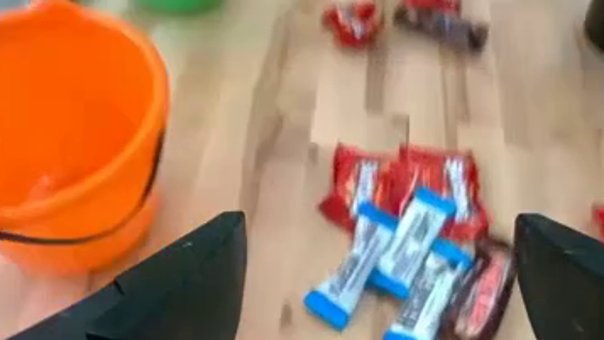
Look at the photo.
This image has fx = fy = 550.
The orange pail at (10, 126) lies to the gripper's left.
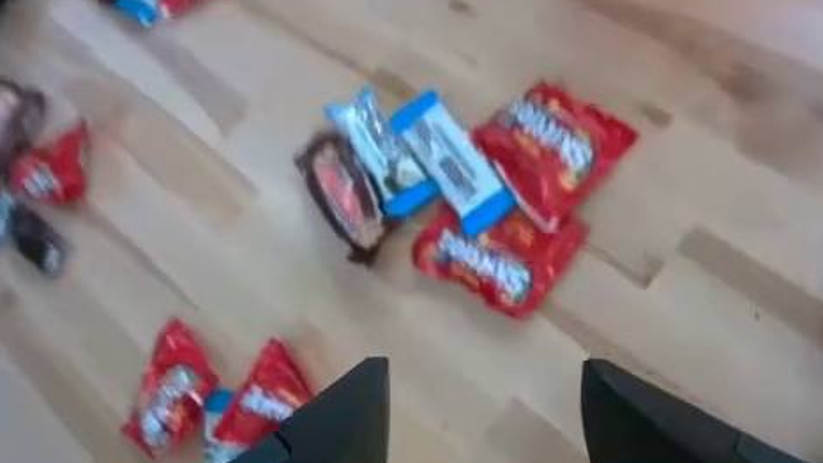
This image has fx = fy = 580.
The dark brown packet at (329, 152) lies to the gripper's left.
